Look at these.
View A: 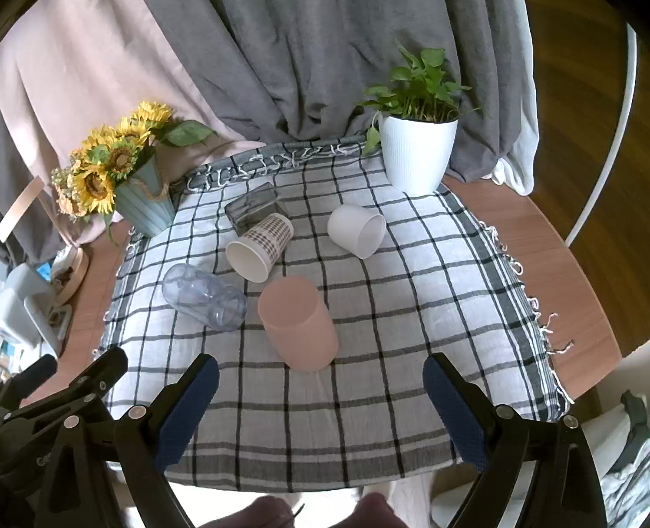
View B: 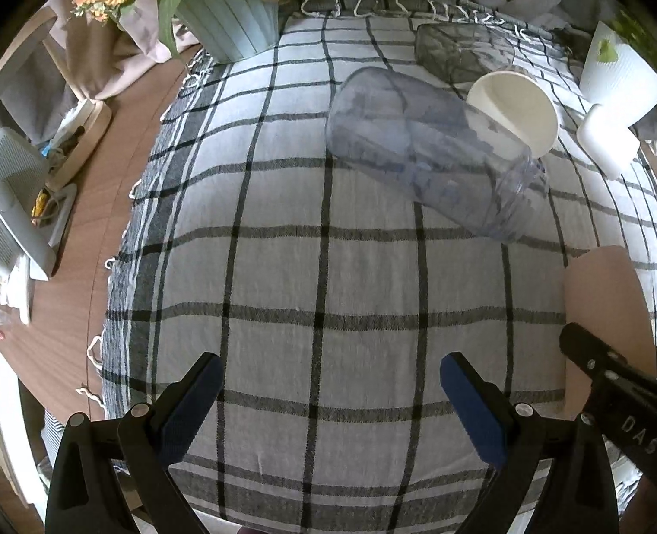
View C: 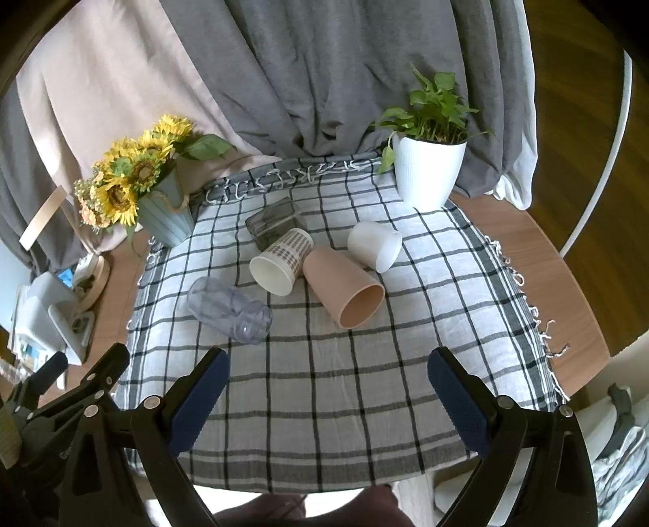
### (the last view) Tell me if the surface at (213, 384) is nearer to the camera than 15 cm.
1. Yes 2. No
1

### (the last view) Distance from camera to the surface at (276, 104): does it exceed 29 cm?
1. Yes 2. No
1

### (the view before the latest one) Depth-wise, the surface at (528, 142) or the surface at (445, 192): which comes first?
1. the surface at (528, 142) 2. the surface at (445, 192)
2

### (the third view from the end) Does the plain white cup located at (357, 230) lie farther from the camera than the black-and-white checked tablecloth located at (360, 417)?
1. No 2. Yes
2

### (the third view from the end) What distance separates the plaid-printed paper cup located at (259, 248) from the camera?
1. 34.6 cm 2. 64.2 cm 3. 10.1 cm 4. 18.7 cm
1

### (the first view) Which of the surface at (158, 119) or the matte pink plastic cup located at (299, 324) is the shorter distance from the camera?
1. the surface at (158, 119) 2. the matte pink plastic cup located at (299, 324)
2

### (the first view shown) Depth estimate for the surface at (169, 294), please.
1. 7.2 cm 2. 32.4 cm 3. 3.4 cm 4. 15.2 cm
2

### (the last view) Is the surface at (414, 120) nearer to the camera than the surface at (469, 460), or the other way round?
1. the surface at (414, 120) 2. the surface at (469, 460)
2

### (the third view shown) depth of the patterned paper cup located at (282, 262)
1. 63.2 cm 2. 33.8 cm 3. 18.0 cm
2

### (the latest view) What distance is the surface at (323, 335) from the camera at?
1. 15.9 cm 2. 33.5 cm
2

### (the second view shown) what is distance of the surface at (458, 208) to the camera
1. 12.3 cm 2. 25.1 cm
1

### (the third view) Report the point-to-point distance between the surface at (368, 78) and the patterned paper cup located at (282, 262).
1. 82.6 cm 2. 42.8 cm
2

